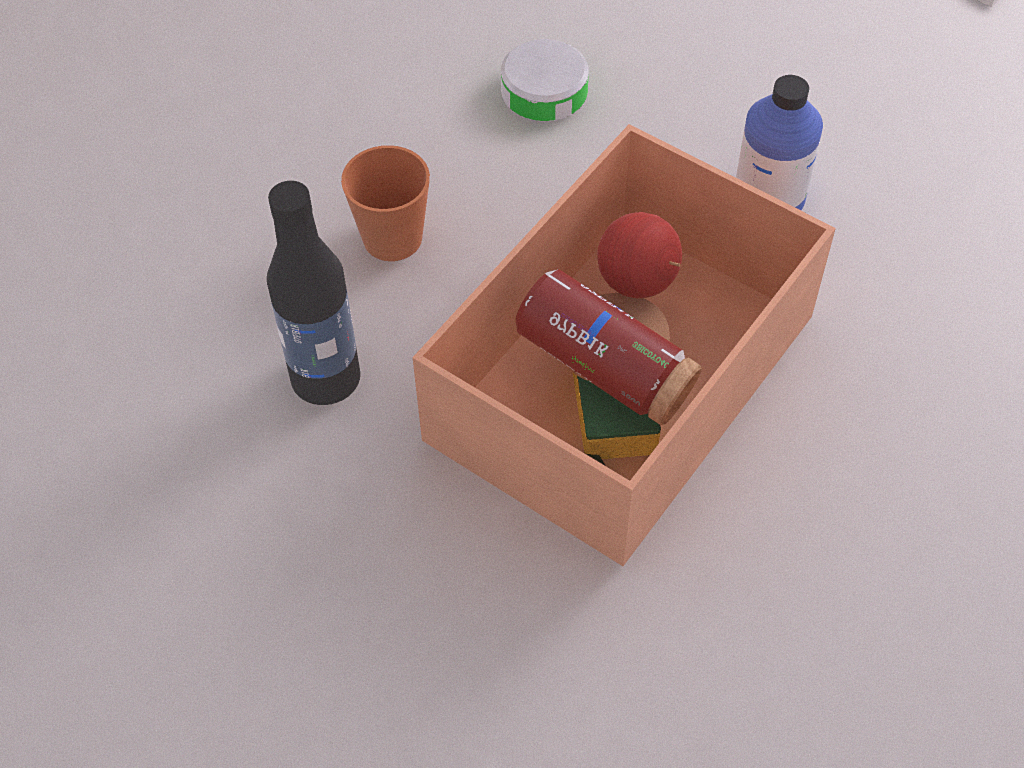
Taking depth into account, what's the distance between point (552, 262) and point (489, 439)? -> 192 millimetres
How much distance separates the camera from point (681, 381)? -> 1116 millimetres
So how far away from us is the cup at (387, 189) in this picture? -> 1321 millimetres
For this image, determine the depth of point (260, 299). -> 1296 millimetres
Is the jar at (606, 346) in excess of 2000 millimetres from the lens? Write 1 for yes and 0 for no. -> 0
